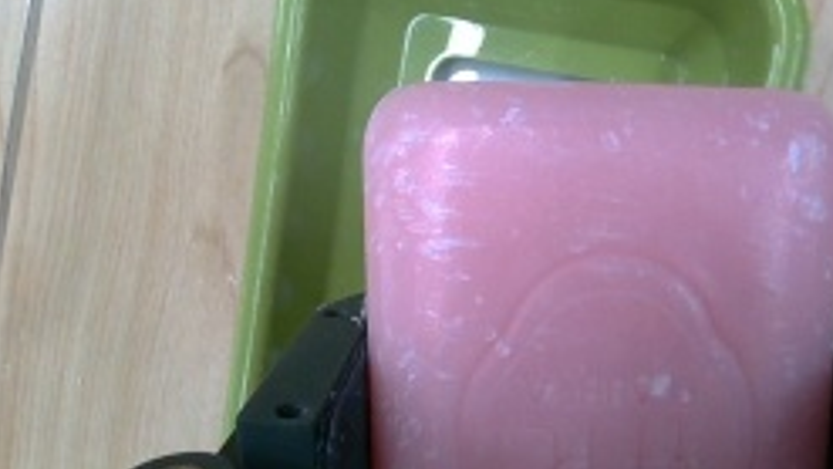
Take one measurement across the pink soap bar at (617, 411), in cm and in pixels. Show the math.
Real size ~ 4.5 cm
Opposite edges: (376, 411), (827, 411)
Size in the image = 827 - 376 = 451 px
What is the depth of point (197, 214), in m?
0.170
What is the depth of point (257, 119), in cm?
16.5
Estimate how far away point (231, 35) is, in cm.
16.3
